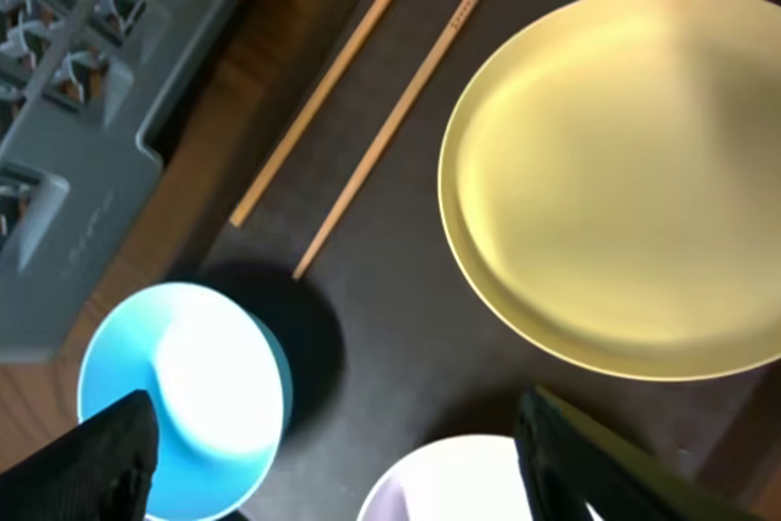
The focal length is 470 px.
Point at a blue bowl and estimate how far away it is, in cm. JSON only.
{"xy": [181, 346], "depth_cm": 28.4}
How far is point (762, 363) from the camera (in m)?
0.196
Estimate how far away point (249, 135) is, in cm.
29.5
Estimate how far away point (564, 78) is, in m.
0.246
